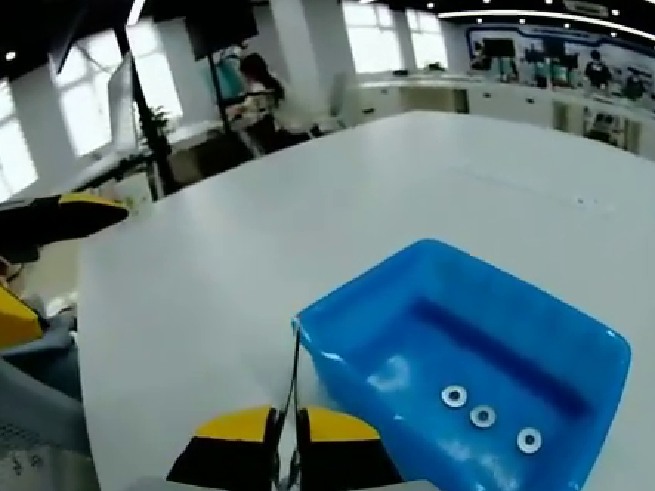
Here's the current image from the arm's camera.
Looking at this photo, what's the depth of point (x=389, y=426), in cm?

12.3 centimetres

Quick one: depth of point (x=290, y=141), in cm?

222.3 centimetres

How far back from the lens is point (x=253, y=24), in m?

1.371 metres

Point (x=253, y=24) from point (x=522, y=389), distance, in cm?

185.6 centimetres

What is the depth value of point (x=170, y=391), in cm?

18.8 centimetres

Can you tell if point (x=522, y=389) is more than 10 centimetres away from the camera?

Yes

